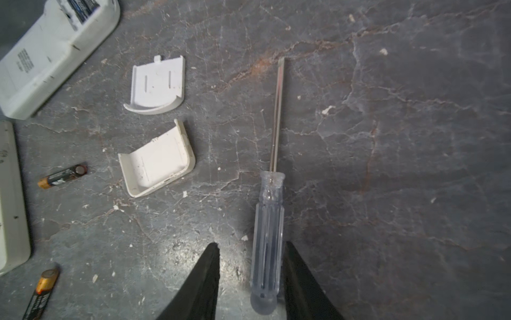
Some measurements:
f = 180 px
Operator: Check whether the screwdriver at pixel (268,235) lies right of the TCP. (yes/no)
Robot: yes
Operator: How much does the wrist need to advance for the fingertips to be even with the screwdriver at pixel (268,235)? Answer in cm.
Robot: 1.8 centimeters or so.
